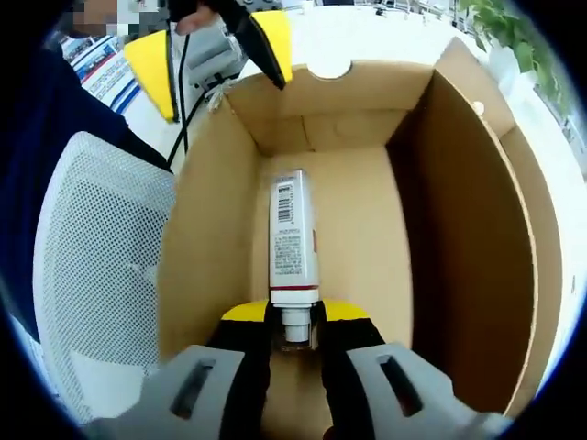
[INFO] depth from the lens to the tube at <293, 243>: 11.5 cm
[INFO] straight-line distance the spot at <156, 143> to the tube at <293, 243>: 180.1 cm
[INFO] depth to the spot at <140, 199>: 15.7 cm
